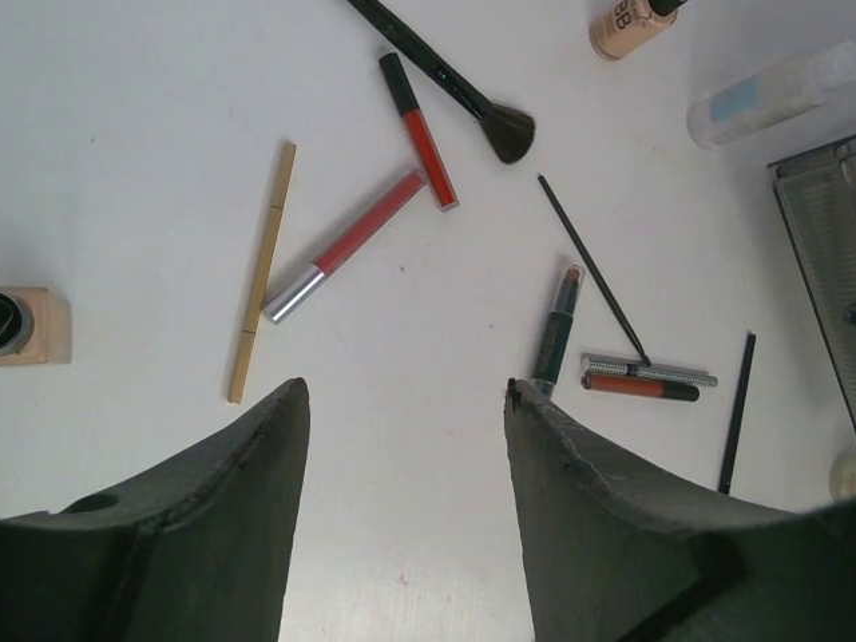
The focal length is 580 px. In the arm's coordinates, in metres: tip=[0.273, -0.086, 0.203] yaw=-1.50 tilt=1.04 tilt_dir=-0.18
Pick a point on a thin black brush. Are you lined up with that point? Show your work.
Thin black brush: pixel (506, 123)
Where the gripper would land, going straight down: (276, 388)
Error right in the image ≈ 0.145 m
Error up in the image ≈ 0.176 m
Image right, in the arm's axes = (cos(yaw), sin(yaw)) = (cos(-1.50), sin(-1.50)) = (0.071, -0.997)
Image up, in the arm's axes = (-sin(yaw), cos(yaw)) = (0.997, 0.071)
Move = error right × image right + error up × image up = 0.145 × (0.071, -0.997) + 0.176 × (0.997, 0.071) = (0.186, -0.132) m
New position = tip + move = (0.273, -0.086) + (0.186, -0.132) = (0.459, -0.218) m
Distance to move = √(0.186² + (-0.132)²) = 0.228 m
Lined up (within 0.02 m)? 0.228 ≥ 0.02, so no
